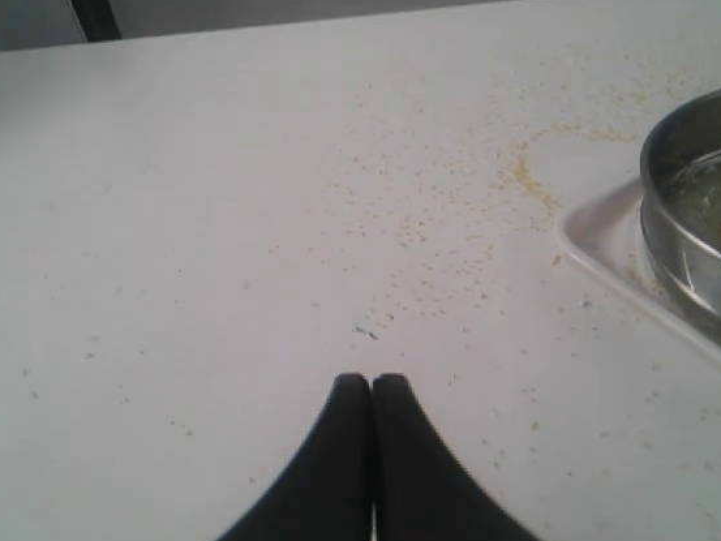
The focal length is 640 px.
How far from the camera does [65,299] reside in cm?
38.4

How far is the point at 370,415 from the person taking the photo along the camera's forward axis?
99 millimetres

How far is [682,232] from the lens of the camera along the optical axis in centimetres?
28.5

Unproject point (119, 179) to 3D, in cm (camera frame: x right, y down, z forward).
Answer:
(-18.0, -6.8, 47.9)

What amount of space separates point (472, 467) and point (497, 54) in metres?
0.414

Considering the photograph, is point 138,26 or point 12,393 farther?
point 138,26

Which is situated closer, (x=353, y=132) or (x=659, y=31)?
(x=353, y=132)

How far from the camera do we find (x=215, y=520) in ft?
0.876

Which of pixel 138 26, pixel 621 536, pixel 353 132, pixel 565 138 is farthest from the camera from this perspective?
pixel 138 26

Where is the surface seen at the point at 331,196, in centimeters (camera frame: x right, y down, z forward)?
(-1.9, -5.0, 43.2)

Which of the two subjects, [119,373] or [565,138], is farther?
[565,138]

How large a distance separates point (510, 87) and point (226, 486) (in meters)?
0.386

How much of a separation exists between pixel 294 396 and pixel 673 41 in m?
0.463

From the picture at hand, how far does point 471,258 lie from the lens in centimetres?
36.9

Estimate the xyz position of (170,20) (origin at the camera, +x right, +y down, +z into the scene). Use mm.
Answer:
(-271, -357, 910)

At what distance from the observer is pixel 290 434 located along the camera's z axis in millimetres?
294

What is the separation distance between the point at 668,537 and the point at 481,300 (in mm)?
139

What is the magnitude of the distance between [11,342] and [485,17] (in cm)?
51.7

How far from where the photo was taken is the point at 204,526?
26.6 centimetres

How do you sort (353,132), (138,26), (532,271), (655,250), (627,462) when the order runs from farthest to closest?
(138,26)
(353,132)
(532,271)
(655,250)
(627,462)

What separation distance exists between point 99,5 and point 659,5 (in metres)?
0.713

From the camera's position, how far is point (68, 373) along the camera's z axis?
0.338m

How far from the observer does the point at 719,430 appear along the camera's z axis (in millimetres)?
272
